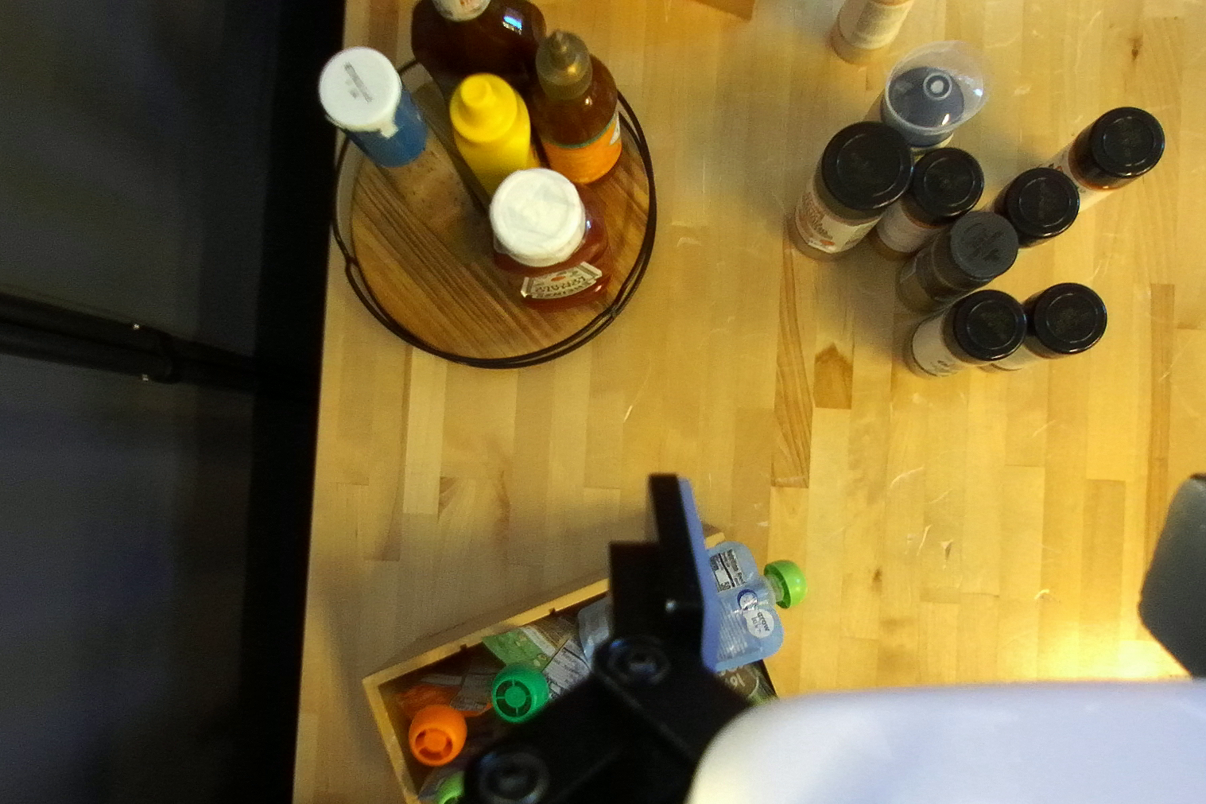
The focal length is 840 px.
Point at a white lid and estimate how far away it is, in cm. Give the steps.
Position in the image: (537, 201)
Edges: (529, 169), (546, 265)
Size in the image = sqrt((546 - 529)^2 + (265 - 169)^2) = 97 px
Physical size ≈ 5.5 cm
Depth = focal length * physical size / size in the image = 840 * 5.5 / 97 = 47.6 cm
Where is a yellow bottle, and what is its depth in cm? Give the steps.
Position in the image: (489, 114)
Edges: (458, 147), (526, 107)
Size in the image = sqrt((526 - 458)^2 + (147 - 107)^2) = 79 px
Physical size ≈ 4.7 cm
Depth = focal length * physical size / size in the image = 840 * 4.7 / 79 = 50.0 cm
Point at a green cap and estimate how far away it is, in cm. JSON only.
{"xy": [521, 687], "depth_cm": 48.0}
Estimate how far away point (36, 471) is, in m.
0.587
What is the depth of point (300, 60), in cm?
90.9
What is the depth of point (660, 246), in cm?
64.3
